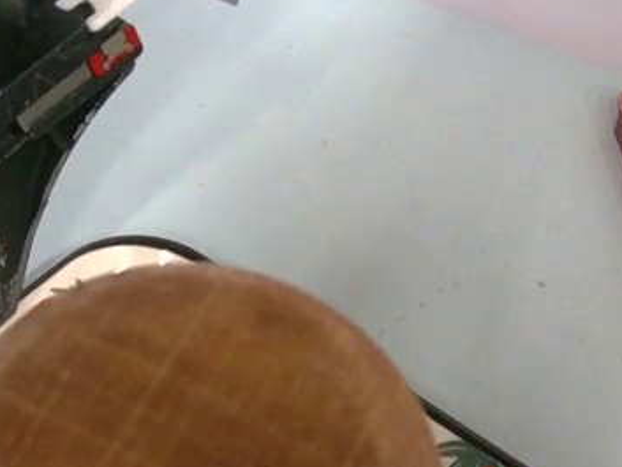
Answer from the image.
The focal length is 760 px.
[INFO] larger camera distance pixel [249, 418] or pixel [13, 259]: pixel [13, 259]
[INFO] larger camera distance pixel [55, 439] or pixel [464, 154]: pixel [464, 154]
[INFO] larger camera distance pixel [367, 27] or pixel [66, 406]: pixel [367, 27]
